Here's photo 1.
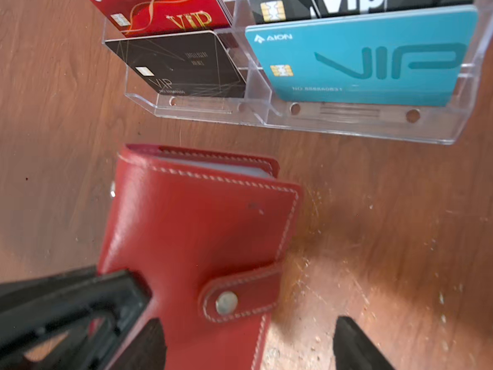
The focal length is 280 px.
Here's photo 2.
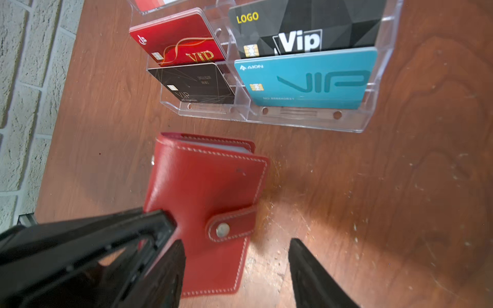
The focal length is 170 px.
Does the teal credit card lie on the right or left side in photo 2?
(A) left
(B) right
(B) right
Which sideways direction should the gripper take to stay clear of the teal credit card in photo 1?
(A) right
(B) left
(B) left
